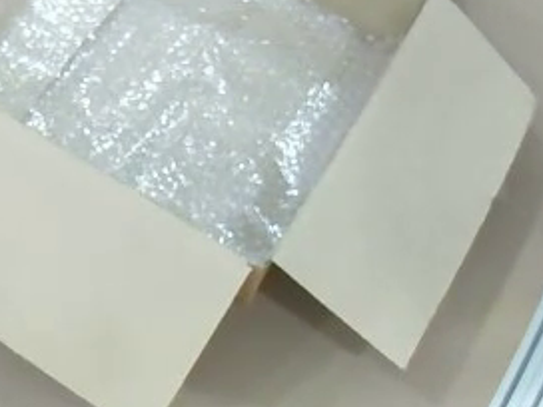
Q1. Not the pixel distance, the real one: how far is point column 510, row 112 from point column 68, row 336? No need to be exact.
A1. 355mm

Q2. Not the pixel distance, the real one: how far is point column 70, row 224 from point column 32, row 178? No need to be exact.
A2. 39mm

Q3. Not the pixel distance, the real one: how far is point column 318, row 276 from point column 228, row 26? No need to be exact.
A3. 258mm

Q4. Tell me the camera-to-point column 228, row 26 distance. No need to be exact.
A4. 589mm

